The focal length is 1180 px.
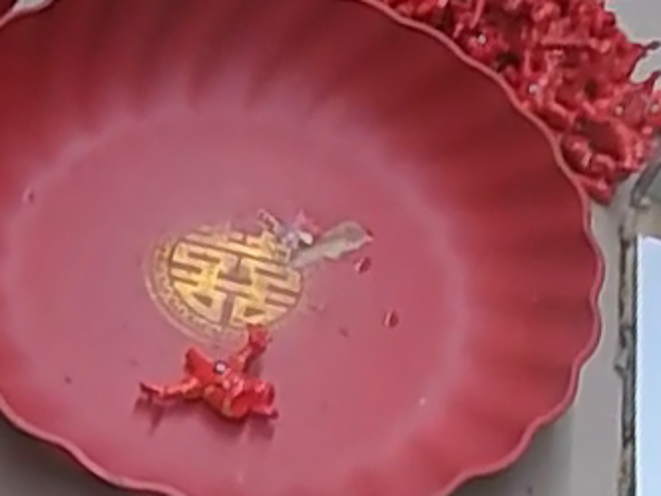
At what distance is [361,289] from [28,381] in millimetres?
140

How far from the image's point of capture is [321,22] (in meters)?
0.513

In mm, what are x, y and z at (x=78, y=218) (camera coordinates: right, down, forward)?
(-102, -12, 471)

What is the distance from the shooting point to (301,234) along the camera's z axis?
0.482 m

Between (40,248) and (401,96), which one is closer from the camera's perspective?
(40,248)

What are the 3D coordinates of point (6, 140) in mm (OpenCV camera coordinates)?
(-128, -43, 457)

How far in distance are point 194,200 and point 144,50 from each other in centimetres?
7.1

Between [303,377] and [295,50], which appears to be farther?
[295,50]

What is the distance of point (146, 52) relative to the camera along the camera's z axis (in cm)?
50.5

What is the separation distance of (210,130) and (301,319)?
0.352 ft

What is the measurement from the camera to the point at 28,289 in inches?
17.08

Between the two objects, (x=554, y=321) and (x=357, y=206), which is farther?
(x=357, y=206)

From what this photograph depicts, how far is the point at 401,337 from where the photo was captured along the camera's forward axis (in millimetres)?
459

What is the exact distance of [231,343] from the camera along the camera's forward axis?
431 mm

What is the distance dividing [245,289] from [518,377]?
4.24 inches

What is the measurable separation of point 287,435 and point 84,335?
3.26 inches

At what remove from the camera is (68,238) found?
0.463 meters

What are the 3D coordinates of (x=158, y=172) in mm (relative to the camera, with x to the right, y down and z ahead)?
(-73, -32, 495)

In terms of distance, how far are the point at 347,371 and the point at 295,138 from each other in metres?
0.122

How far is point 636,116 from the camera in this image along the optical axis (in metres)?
0.573

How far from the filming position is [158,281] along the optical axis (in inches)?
17.81
